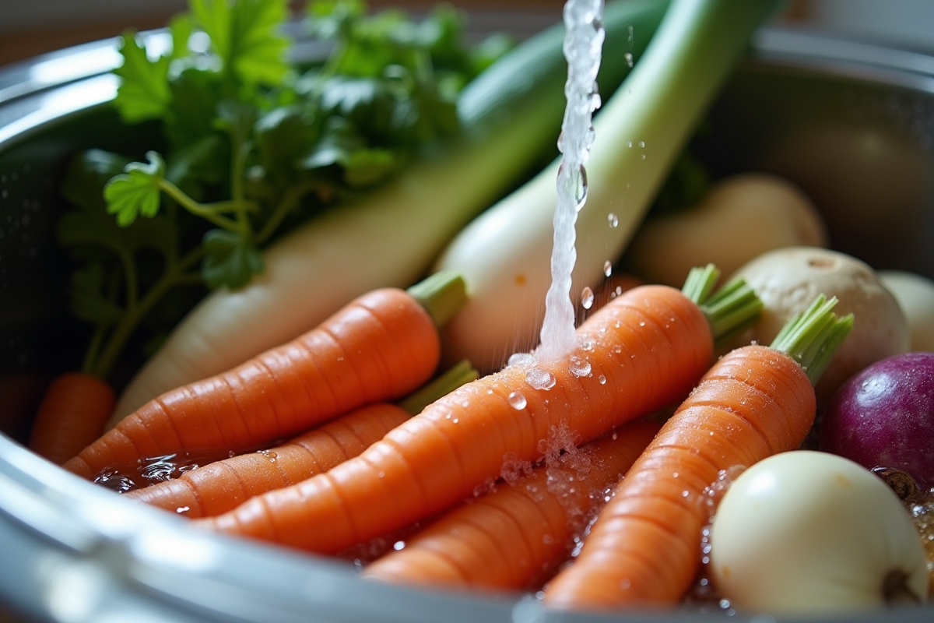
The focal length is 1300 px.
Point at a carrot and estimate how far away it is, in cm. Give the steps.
Location: (504, 420)
Edges: (210, 527), (756, 298)
Size in pixels = sqrt((756 - 210)^2 + (527 - 298)^2) = 592 px
Physical size ≈ 17.0 cm
Distance from the camera = focal length * physical size / size in pixels = 1300 * 17.0 / 592 = 37.3 cm
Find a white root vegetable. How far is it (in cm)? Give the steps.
Location: (725, 229)
Edges: (623, 258), (812, 205)
Size in pixels = sqrt((812 - 623)^2 + (258 - 205)^2) = 196 px
Physical size ≈ 7.5 cm
Distance from the camera = focal length * physical size / size in pixels = 1300 * 7.5 / 196 = 49.7 cm
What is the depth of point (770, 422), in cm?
37.7
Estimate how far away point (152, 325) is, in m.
0.47
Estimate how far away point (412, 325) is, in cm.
41.6
